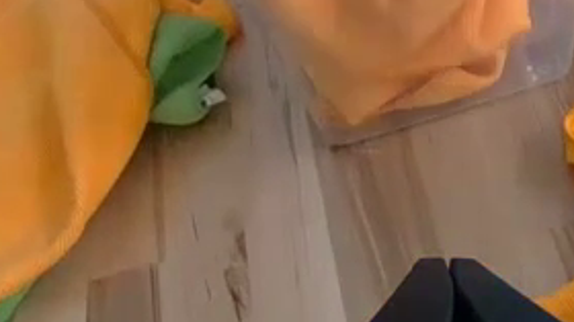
Where along the depth axis is the surface at (7, 126), counting from the camera? Report lengths in inches.
Answer: Looks like 15.6 inches.
For the surface at (5, 193) and the orange towel seen at (411, 9), whose distance to the camera is larger?
Answer: The surface at (5, 193) is further.
I need to know: is the surface at (417, 296) over 1 inch from the camera? Yes or no?
Answer: Yes
